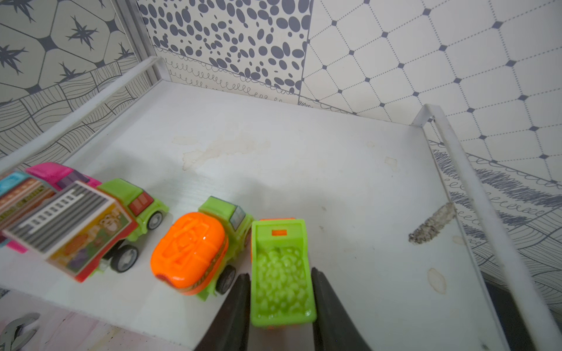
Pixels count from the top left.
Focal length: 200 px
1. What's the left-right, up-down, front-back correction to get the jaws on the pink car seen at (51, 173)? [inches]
4.9 to the left, 1.6 up and 1.2 forward
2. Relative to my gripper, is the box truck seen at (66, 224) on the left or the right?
left
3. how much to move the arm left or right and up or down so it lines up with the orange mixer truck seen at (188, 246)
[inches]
1.5 to the left and 1.0 up
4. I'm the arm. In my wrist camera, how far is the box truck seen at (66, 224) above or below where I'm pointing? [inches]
1.3 up
